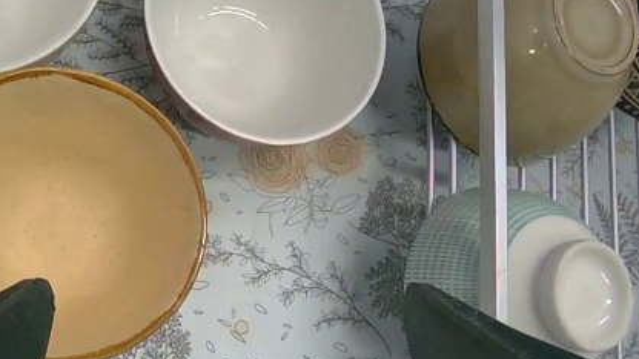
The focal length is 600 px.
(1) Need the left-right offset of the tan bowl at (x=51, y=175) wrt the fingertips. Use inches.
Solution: left: 3.3 in
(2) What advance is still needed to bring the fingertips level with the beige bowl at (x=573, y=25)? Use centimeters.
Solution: approximately 16.3 cm
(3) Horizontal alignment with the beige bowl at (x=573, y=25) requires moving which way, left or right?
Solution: right
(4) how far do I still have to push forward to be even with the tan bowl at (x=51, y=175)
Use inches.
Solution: approximately 4.4 in
